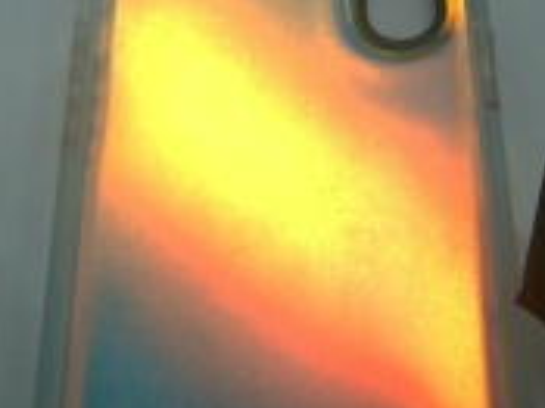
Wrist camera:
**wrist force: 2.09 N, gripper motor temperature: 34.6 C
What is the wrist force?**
2.09 N

**Does the case at x=281, y=135 sit beyond the 300 mm mark from the camera?**
No

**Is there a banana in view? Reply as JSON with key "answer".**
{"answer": "no"}

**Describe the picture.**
A shiny iridescent phone case with clear edges and a camera cutout lies on a pale grey surface, with a bit of something brown at the right edge.

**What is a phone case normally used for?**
protecting a phone

